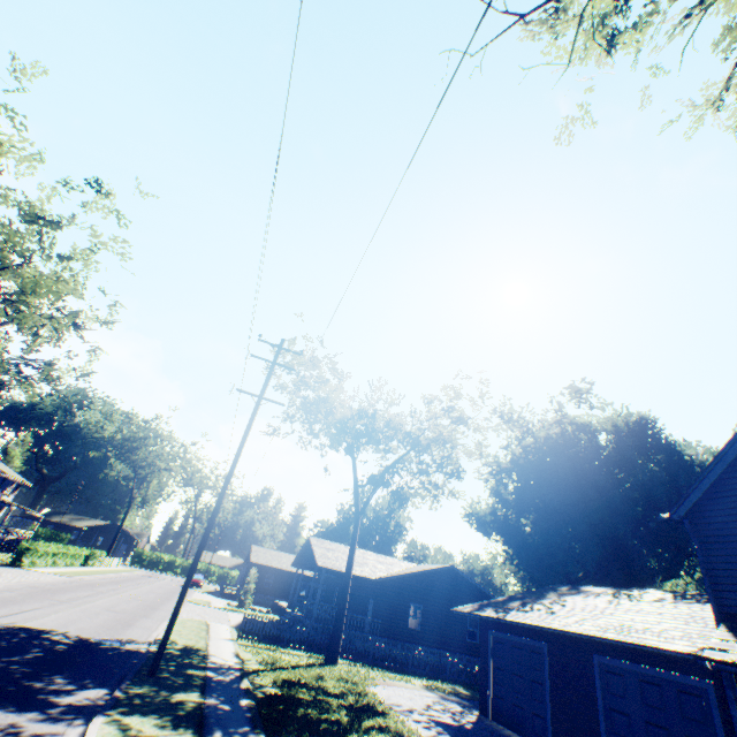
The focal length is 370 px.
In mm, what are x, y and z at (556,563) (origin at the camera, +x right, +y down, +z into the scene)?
(20038, 20774, 39219)

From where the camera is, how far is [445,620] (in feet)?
91.6

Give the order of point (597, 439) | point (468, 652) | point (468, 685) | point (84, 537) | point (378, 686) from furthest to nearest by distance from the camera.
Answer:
1. point (84, 537)
2. point (597, 439)
3. point (468, 652)
4. point (468, 685)
5. point (378, 686)

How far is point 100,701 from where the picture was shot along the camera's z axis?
834 centimetres

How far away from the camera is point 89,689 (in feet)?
29.1

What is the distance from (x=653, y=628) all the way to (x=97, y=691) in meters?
15.0

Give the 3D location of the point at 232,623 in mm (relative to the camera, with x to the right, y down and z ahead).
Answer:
(-9246, 17283, 24969)

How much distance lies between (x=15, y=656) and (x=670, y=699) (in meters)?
17.5

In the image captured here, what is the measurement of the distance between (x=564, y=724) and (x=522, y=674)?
2254 mm

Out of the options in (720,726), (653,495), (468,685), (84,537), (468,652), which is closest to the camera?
(720,726)

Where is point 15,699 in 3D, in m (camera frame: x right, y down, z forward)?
(-7.19, 6.75, 7.51)

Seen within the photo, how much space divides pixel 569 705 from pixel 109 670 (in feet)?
47.1

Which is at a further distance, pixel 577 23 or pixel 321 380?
pixel 321 380

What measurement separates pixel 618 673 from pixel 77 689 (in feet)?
48.6

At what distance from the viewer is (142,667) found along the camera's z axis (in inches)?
433

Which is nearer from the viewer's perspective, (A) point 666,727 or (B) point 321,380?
(A) point 666,727

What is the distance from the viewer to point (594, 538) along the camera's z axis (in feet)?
111

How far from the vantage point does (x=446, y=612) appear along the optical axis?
92.5 ft

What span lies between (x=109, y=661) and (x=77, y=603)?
1127 cm

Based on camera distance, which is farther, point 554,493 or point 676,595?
point 554,493

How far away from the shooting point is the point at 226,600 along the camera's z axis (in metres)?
41.7

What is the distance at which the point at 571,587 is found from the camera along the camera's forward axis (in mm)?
18469

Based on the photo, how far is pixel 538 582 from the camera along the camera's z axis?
1491 inches
